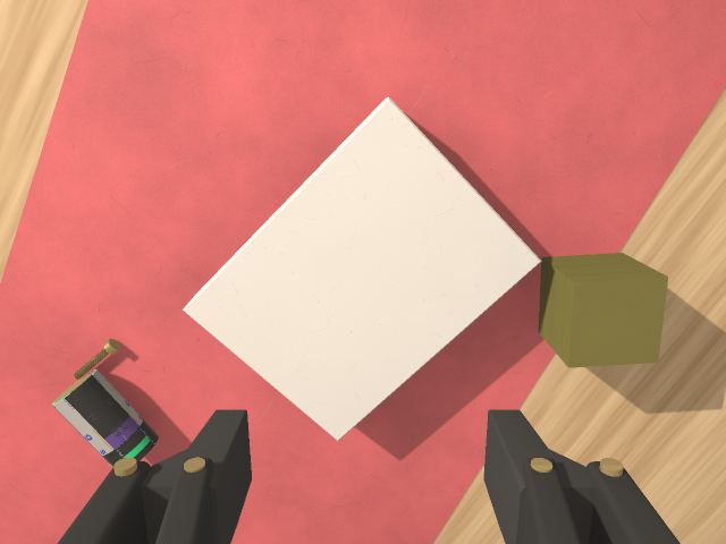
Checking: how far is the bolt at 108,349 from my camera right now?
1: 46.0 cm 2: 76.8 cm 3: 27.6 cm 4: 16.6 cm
3
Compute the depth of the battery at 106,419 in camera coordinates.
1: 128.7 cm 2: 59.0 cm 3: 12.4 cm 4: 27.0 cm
4
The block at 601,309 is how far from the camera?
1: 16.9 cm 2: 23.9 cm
2
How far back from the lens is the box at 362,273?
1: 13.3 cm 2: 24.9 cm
2
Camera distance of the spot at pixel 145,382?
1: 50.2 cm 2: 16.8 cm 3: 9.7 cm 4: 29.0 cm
4
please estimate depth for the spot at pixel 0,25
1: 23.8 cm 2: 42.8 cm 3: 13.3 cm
1
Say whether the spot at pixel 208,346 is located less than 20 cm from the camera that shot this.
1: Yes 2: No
2
